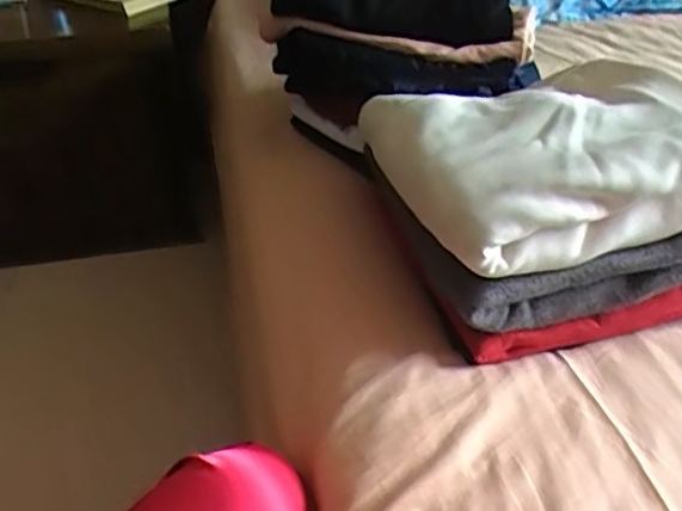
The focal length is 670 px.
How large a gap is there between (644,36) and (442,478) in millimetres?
920

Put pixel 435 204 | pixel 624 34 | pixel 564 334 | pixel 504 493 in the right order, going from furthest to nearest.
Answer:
pixel 624 34 → pixel 564 334 → pixel 435 204 → pixel 504 493

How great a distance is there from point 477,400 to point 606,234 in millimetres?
157

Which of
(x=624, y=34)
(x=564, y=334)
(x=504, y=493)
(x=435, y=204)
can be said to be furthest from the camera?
(x=624, y=34)

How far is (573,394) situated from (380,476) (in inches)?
6.39

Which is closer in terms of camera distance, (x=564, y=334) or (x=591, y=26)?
(x=564, y=334)

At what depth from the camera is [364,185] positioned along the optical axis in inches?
35.74

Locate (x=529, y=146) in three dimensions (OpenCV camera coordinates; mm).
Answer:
(144, -83, 506)

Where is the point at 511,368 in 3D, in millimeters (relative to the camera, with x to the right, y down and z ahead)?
(136, 90, 530)

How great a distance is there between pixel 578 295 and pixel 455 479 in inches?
6.96

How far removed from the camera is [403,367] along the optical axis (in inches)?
20.55

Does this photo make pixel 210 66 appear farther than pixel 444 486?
Yes

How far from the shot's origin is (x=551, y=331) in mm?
532

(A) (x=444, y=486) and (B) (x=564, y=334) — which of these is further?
(B) (x=564, y=334)

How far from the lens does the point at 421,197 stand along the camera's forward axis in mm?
523

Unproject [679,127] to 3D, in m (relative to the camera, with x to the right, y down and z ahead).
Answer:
(0.258, -0.098, 0.502)

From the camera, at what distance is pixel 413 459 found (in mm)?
458

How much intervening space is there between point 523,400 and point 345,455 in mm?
140

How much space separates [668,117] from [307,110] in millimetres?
441

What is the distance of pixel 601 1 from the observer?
3.657 ft

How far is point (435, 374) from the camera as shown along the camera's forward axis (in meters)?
0.517

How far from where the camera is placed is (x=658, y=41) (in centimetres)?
107.3

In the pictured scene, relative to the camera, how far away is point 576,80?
0.632 meters
